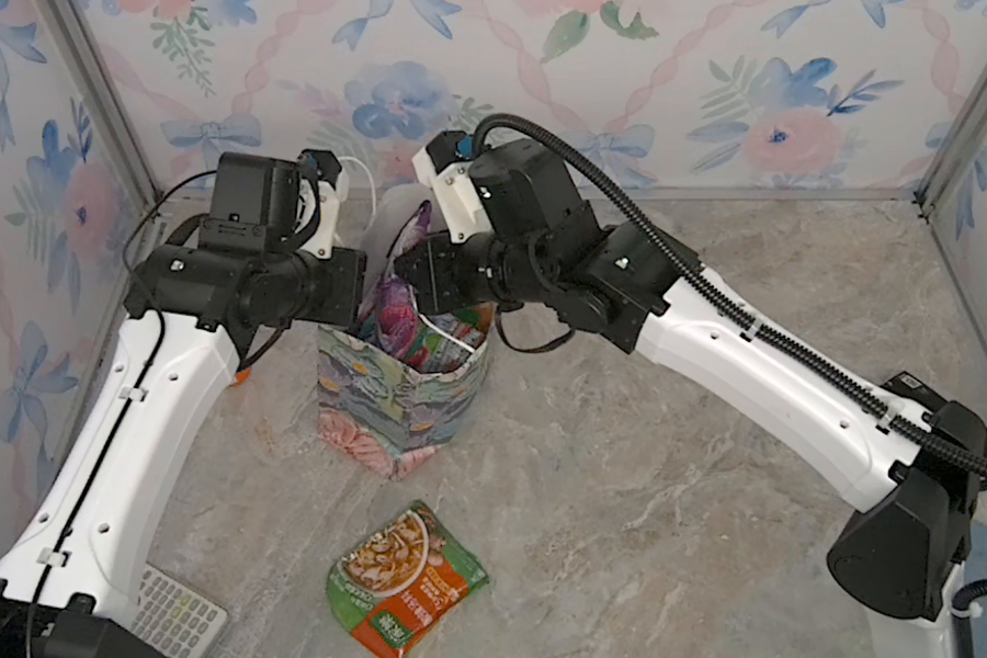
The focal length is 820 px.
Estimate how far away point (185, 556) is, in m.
0.887
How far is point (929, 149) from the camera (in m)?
1.209
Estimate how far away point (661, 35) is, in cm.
107.2
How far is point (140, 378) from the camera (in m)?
0.483
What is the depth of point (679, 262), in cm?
55.9
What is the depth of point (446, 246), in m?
0.669
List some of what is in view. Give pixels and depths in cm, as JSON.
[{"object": "orange green noodle packet", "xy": [399, 579], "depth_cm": 86.2}, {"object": "white calculator", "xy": [173, 617], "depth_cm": 83.4}]
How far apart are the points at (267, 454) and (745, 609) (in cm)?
55.6
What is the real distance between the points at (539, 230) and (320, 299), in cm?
21.6
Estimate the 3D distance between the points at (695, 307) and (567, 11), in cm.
62.1
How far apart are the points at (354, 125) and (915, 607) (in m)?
0.920
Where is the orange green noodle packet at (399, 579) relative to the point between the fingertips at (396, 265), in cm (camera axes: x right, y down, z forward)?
-0.9, 32.8, 10.3
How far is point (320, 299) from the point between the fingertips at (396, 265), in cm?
9.5
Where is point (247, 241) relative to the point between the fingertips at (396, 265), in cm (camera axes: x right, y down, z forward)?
-8.5, -1.4, -17.7
